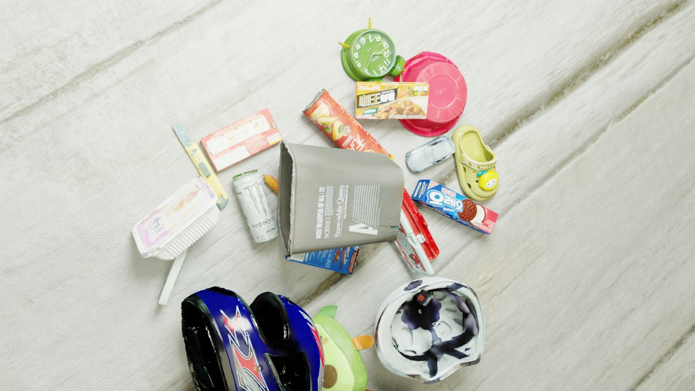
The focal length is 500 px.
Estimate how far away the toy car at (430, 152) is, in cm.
115.4
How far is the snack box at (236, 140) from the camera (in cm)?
103.0
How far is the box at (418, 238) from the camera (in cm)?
112.4
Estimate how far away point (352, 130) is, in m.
1.04
